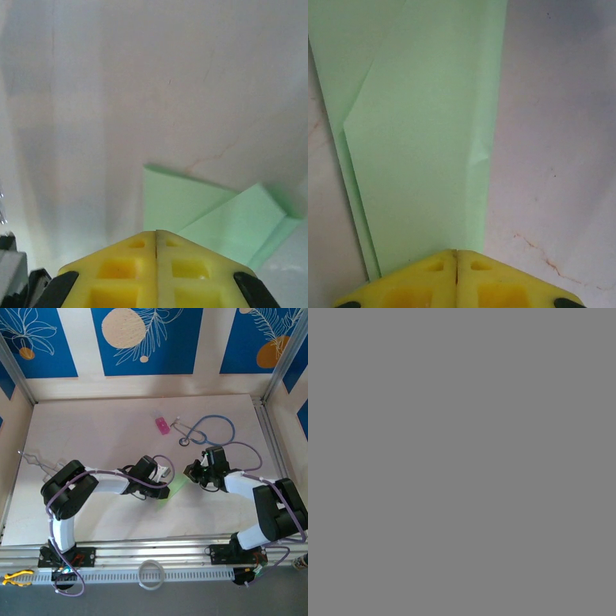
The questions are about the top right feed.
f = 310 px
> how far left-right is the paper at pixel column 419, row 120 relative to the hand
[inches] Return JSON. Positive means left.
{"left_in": 0.4}
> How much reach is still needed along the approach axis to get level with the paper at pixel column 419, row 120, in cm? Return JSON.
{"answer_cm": 1.2}
